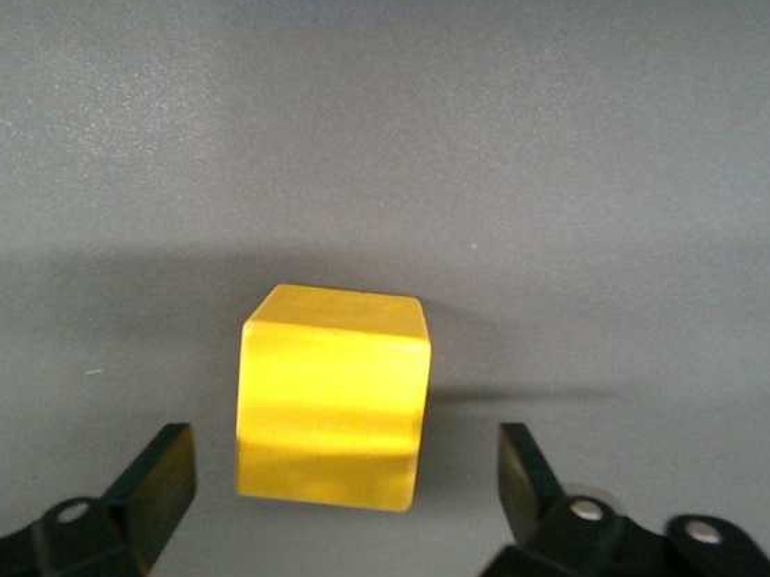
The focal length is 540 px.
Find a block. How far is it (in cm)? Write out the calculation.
Position in the image: (334, 362)
Edge pixels: (239, 387), (423, 406)
Span in pixels = sqrt((423 - 239)**2 + (406 - 387)**2) = 185 px
Actual span ~ 4.7 cm
Depth = focal length * actual span / span in pixels = 540 * 4.7 / 185 = 13.7 cm
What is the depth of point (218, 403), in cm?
19.4
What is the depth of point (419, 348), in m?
0.136
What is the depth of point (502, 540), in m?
0.201
